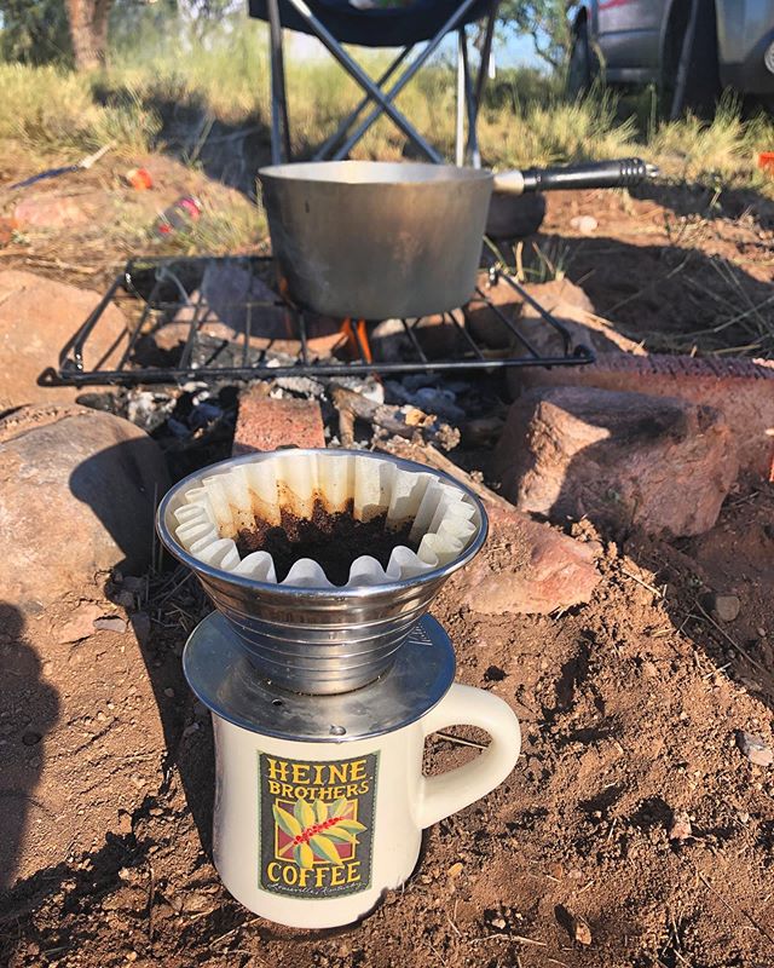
depth order the white ceramic mug @ x=344, y=810 vs the red rock @ x=617, y=460 - farther ... The red rock
estimated depth of the white paper coffee filter @ x=335, y=493 ... 479 millimeters
the surface at x=4, y=455 or the dripper base ring @ x=308, y=712 nearer camera ... The dripper base ring @ x=308, y=712
the red rock @ x=617, y=460 → the white paper coffee filter @ x=335, y=493 length ... 291 millimeters
range to the stainless steel pour-over dripper @ x=319, y=615 ... 398 millimeters
measured distance the stainless steel pour-over dripper @ x=319, y=615 to the surface at x=53, y=297 ... 591 millimeters
